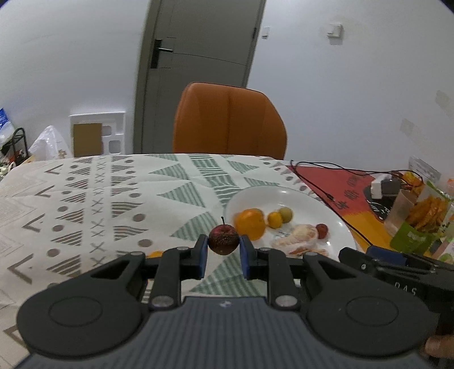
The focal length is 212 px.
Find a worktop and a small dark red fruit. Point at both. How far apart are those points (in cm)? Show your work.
Worktop: pixel (85, 199), depth ≈ 28.3 cm
Small dark red fruit: pixel (223, 240), depth ≈ 13.2 cm
Offset across the image ≈ 22.2 cm
Depth offset = 28.3 - 13.2 = 15.1 cm
Distance = √(offset across the image² + depth offset²) = √(22.2² + 15.1²) = 26.8 cm
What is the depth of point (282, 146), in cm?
81.8
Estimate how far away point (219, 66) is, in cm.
144.5
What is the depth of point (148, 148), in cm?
159.6
